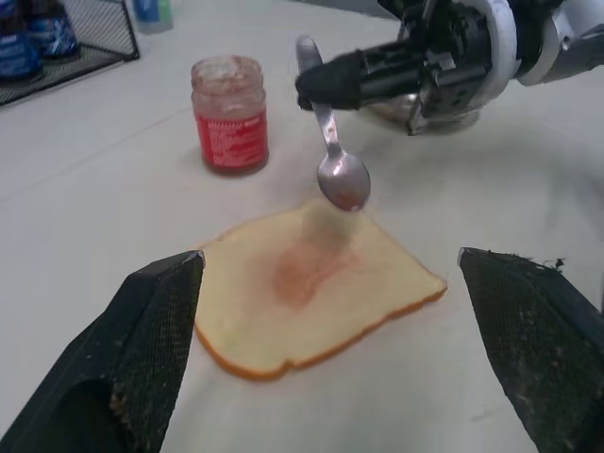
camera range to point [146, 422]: 65 millimeters
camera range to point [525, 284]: 74 millimeters
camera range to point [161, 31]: 576 millimeters
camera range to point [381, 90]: 225 millimeters
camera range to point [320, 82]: 229 millimeters
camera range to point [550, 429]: 67 millimeters
